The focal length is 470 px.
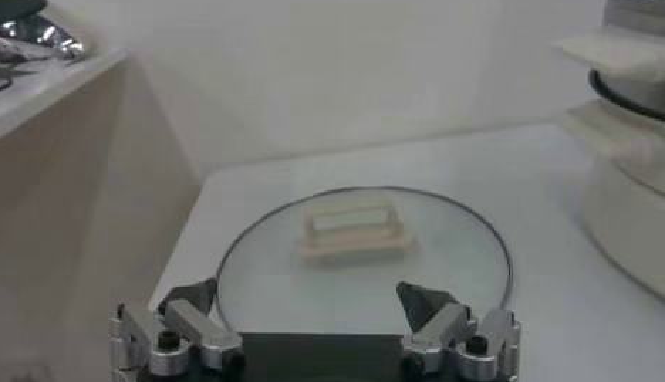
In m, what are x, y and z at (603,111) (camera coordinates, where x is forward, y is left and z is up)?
(0.369, -0.204, 0.061)

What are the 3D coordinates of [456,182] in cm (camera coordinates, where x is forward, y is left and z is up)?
(57.2, -14.7, 1.1)

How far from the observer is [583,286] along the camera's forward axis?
1.323ft

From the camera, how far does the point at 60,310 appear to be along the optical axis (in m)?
0.835

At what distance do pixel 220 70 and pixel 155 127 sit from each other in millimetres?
137

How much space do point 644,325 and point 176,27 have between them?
23.60 inches

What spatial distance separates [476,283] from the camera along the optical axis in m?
0.421

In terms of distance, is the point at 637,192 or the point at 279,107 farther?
the point at 279,107

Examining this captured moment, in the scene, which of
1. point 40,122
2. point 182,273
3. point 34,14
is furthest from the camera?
point 40,122

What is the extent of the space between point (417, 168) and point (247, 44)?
282 millimetres

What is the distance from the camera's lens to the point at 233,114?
674 mm

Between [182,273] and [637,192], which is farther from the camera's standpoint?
[182,273]

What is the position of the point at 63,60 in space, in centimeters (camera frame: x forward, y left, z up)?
(55.2, 33.8, 16.4)

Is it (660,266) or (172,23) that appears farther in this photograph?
(172,23)

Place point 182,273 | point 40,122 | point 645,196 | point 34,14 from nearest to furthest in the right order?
1. point 645,196
2. point 182,273
3. point 34,14
4. point 40,122

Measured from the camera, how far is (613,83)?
36.1 centimetres

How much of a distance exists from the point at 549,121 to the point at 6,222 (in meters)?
0.874

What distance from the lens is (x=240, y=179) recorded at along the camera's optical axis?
0.659 meters

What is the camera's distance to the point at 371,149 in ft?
2.229

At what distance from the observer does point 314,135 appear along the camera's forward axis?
0.691 m

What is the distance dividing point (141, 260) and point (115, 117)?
259 mm

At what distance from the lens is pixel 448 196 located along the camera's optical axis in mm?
548

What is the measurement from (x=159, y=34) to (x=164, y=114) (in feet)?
0.378
